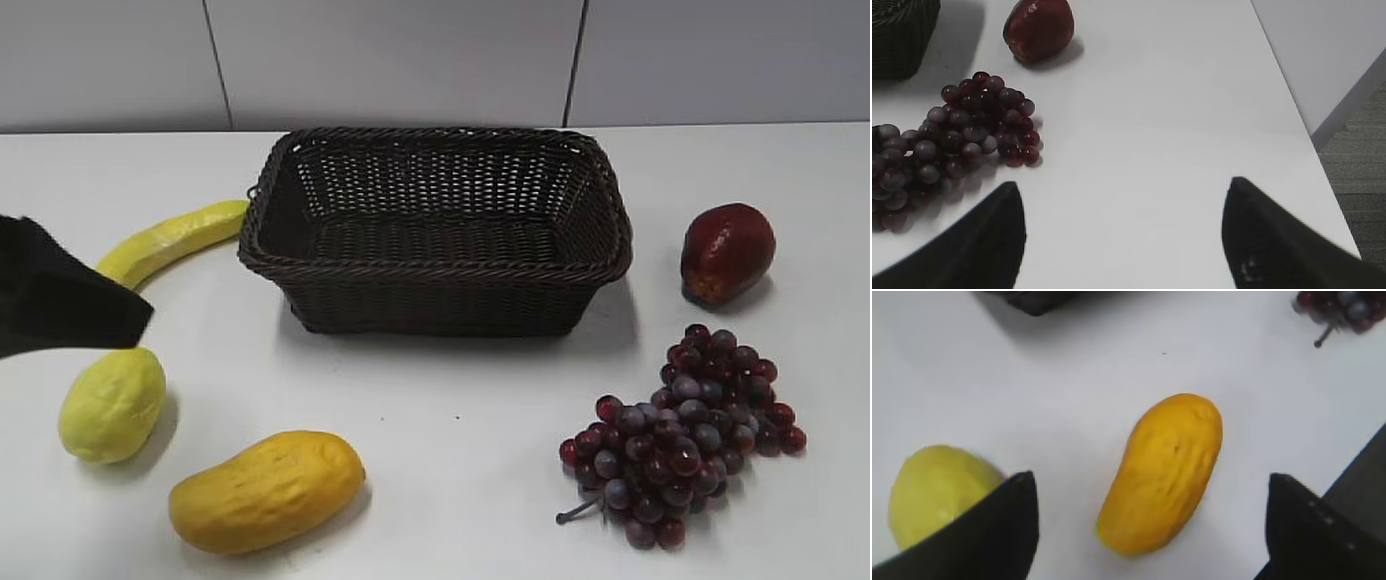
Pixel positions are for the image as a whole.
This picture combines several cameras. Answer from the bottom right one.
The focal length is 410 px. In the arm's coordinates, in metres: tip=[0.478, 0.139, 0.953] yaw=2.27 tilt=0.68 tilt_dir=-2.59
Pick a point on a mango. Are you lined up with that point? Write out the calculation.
Mango: at (1162, 470)
Spot straight below the gripper: (1123, 517)
Offset right in the image ≈ 0.023 m
Offset up in the image ≈ 0.027 m
Image right, in the arm's axes = (cos(yaw), sin(yaw)) = (cos(2.27), sin(2.27)) = (-0.644, 0.765)
Image up, in the arm's axes = (-sin(yaw), cos(yaw)) = (-0.765, -0.644)
Move = offset right × image right + offset up × image up = 0.023 × (-0.644, 0.765) + 0.027 × (-0.765, -0.644) = (-0.035, 0.000) m
New position = tip + move = (0.478, 0.139) + (-0.035, 0.000) = (0.443, 0.139) m
Length of the move = √((-0.035)² + 0.000²) = 0.035 m
Lined up (within 0.02 m)? 0.035 ≥ 0.02, so no
